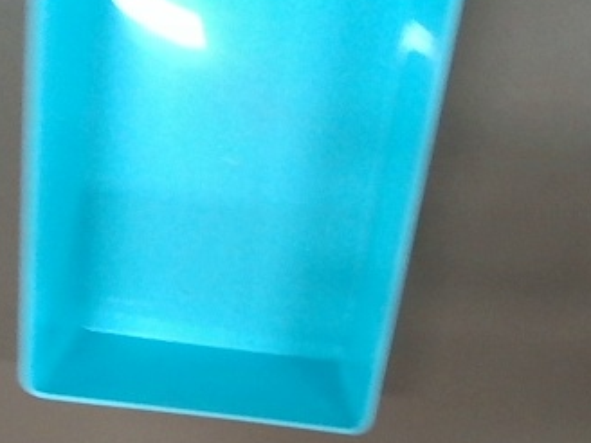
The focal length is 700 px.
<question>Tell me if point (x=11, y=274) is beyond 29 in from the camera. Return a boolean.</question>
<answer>false</answer>
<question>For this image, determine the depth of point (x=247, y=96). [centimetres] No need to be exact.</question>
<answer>approximately 52 cm</answer>
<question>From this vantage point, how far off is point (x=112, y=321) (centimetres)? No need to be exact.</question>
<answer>approximately 56 cm</answer>
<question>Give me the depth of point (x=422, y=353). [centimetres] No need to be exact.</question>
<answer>approximately 58 cm</answer>
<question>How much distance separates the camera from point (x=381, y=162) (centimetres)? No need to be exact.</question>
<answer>approximately 54 cm</answer>
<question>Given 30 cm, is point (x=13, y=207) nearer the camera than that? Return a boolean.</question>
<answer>false</answer>
